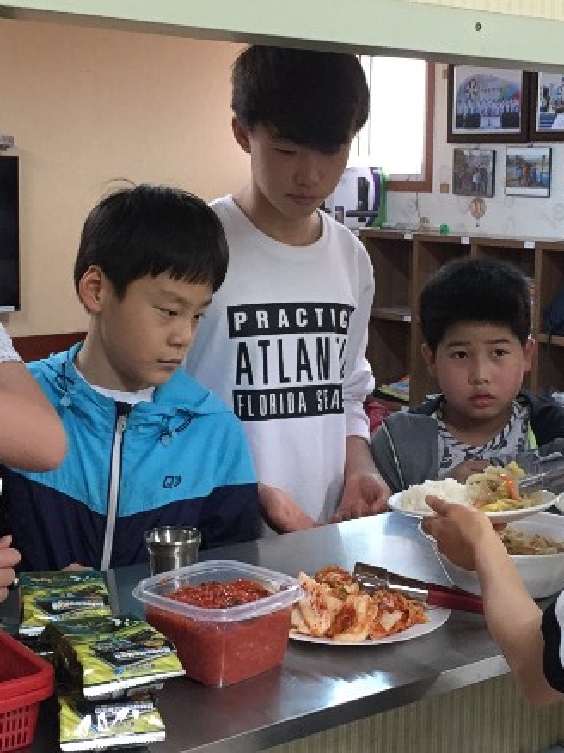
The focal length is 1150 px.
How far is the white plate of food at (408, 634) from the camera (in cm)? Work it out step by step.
Edges: (290, 638), (451, 613)
Actual size ≈ 18.1 cm
Size in pixels = √((451 - 290)² + (638 - 613)²) = 163 px
Depth = focal length × actual size / size in pixels = 1150 × 18.1 / 163 = 127.7 cm
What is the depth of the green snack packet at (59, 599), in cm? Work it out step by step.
Edges: (21, 606), (110, 597)
Actual size ≈ 9.1 cm
Size in pixels = √((110 - 21)² + (606 - 597)²) = 89 px
Depth = focal length × actual size / size in pixels = 1150 × 9.1 / 89 = 117.6 cm
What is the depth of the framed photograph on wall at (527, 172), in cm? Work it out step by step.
Edges: (528, 146), (528, 197)
Actual size ≈ 23.2 cm
Size in pixels = 197 - 146 = 51 px
Depth = focal length × actual size / size in pixels = 1150 × 23.2 / 51 = 523.1 cm
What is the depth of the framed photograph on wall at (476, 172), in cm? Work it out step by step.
Edges: (473, 146), (474, 197)
Actual size ≈ 24.4 cm
Size in pixels = √((474 - 473)² + (197 - 146)²) = 51 px
Depth = focal length × actual size / size in pixels = 1150 × 24.4 / 51 = 550.2 cm
